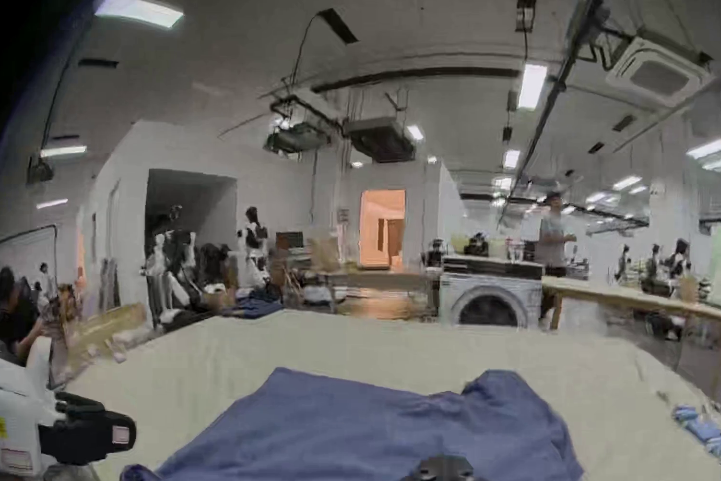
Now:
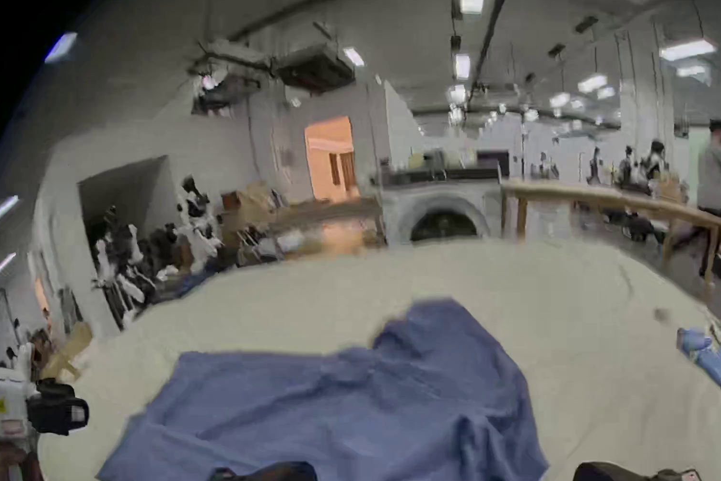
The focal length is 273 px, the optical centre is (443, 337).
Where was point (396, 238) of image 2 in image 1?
[447, 315]
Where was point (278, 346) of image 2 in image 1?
[375, 382]
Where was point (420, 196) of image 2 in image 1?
[472, 281]
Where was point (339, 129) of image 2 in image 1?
[394, 198]
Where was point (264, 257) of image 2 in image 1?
[308, 302]
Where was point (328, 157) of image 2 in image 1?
[377, 221]
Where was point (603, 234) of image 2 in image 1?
[627, 329]
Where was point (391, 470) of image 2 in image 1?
[490, 463]
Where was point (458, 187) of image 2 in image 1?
[505, 278]
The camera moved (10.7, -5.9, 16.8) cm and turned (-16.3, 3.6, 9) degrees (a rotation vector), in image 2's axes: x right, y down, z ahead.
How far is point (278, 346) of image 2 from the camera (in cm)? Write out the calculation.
In image 1: (375, 382)
Lens distortion: too large to triangulate
Depth by eye ≈ 43.0 cm
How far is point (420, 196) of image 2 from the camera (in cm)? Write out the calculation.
In image 1: (472, 281)
Lens distortion: too large to triangulate
Depth by eye ≈ 117.5 cm
